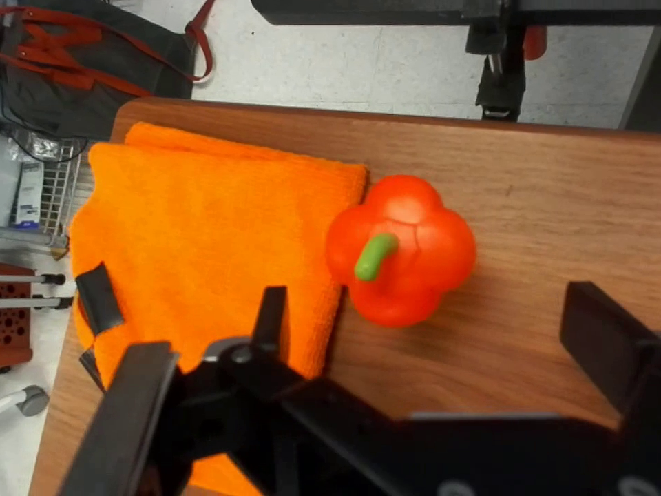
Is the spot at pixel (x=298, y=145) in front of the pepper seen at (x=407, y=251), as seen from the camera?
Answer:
no
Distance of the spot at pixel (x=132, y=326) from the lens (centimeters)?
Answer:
roughly 26.2 cm
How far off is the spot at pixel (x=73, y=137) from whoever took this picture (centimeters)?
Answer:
roughly 115.7 cm
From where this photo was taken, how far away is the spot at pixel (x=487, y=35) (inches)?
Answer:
roughly 9.5 in
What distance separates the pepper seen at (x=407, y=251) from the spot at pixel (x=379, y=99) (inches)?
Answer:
roughly 36.8 in
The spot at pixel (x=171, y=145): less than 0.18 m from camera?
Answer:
no
